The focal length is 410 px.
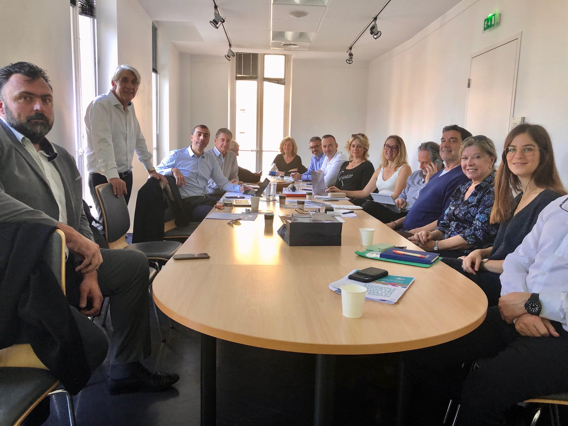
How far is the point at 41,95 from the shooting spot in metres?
2.00

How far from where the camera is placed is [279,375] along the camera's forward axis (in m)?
2.17

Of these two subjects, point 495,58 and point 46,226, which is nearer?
point 46,226

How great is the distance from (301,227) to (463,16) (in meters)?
4.77

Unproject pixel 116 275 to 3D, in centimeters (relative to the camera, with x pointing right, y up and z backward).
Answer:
(-80, -30, -194)

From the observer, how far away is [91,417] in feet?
5.83

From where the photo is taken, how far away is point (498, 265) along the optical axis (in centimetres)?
192

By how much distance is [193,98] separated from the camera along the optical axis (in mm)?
9336

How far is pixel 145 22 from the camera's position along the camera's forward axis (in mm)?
6203

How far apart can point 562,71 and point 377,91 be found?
5.54 m

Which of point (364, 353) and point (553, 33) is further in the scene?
point (553, 33)

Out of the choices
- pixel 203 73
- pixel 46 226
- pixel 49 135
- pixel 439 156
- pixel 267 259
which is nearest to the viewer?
pixel 46 226

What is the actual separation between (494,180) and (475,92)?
3325 mm

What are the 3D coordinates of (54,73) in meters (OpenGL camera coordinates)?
(-1.90, 1.15, -3.38)

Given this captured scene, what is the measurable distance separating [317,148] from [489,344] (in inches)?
217

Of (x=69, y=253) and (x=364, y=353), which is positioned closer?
(x=364, y=353)

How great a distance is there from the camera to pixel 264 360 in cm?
233

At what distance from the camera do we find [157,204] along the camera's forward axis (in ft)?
10.3

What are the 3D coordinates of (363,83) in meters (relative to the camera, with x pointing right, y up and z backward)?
(1.84, 3.01, -9.48)

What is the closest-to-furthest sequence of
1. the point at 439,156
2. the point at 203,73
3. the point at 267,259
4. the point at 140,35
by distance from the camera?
1. the point at 267,259
2. the point at 439,156
3. the point at 140,35
4. the point at 203,73

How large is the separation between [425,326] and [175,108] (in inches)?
332

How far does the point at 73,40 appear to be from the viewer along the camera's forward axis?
4.07 metres

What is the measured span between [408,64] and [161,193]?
567 cm
